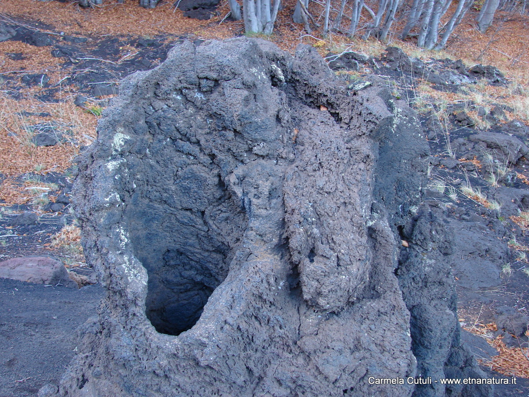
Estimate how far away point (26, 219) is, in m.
5.336
